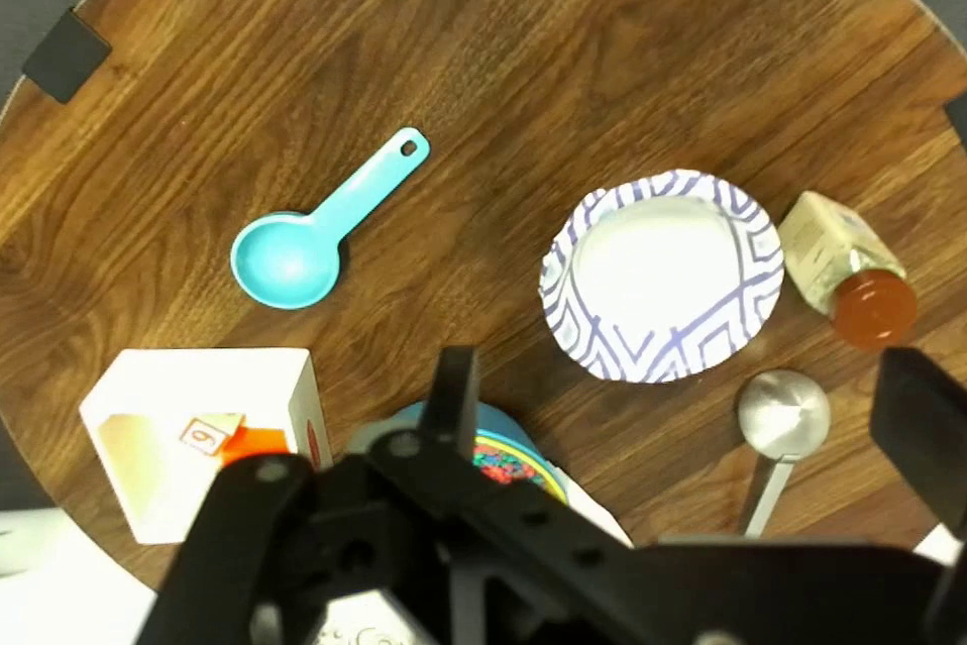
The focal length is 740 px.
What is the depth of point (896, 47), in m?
0.420
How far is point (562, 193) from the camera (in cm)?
46.6
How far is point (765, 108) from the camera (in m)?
0.438
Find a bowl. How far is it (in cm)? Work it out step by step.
Pixel: (661, 275)
Endpoints: (544, 309), (779, 247)
Apparent size = sqrt((779 - 544)**2 + (309 - 247)**2) = 243 px
Physical size ~ 14.9 cm
Depth = focal length * physical size / apparent size = 740 * 14.9 / 243 = 45.4 cm
